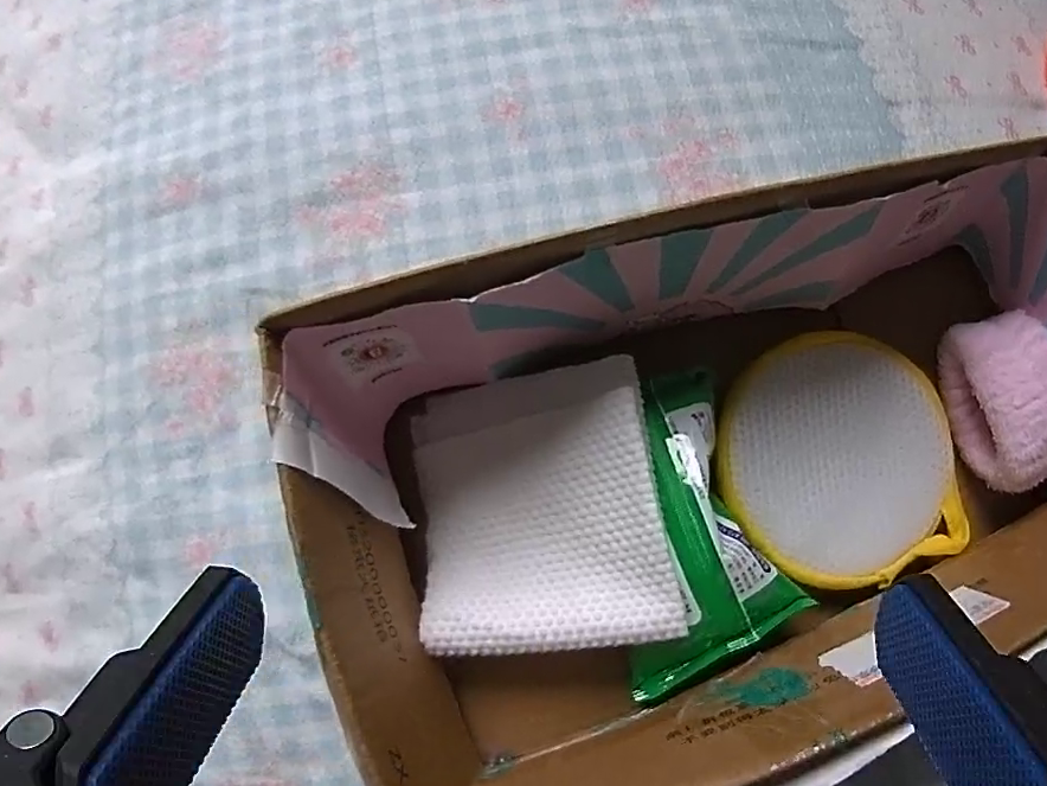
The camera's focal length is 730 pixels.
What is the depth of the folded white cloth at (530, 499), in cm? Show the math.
True span ~ 10.7 cm
Edge pixels: (505, 380), (563, 651)
Span in pixels = sqrt((563 - 505)**2 + (651 - 380)**2) = 277 px
Distance from the camera = focal length * true span / span in pixels = 730 * 10.7 / 277 = 28.2 cm
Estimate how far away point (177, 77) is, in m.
0.348
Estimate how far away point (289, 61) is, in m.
0.349
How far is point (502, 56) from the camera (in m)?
0.352
